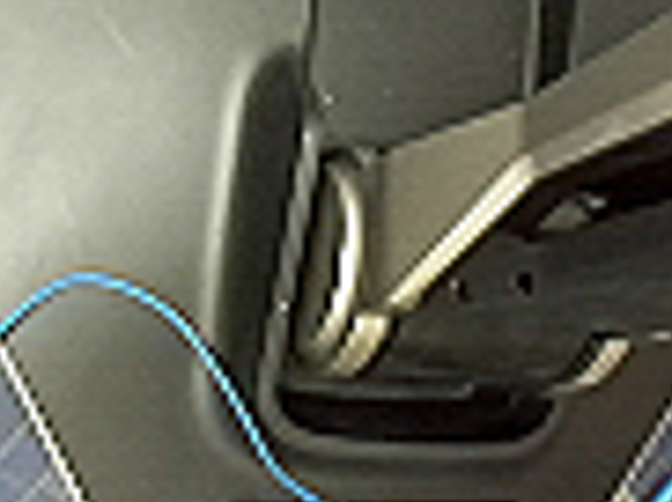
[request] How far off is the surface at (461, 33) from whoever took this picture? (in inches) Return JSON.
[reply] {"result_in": 18.8}
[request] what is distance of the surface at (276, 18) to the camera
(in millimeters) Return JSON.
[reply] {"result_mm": 388}
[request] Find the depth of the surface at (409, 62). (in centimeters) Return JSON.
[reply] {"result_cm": 46.0}
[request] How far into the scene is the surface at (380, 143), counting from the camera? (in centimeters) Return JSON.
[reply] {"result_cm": 44.6}
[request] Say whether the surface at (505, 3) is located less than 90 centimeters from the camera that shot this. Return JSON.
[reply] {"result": true}
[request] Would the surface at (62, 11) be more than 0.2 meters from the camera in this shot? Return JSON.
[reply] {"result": true}
